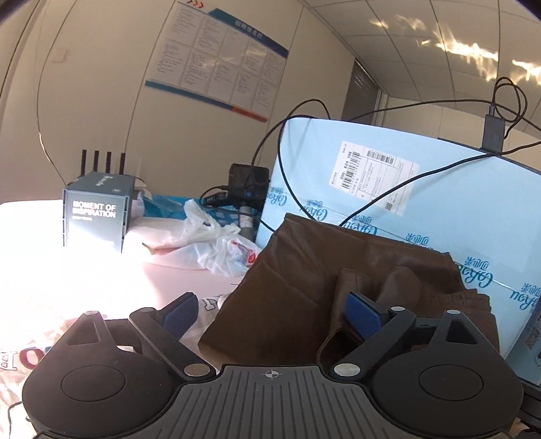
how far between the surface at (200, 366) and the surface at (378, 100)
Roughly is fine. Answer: My estimate is 4.51 m.
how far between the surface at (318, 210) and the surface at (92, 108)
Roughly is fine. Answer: My estimate is 1.51 m.
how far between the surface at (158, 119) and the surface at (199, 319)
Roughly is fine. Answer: My estimate is 1.65 m.
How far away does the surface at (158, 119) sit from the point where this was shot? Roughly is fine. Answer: Somewhere near 1.51 m.
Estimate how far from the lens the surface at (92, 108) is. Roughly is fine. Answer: Depth: 1.15 m.
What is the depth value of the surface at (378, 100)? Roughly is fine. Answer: Approximately 3.65 m.
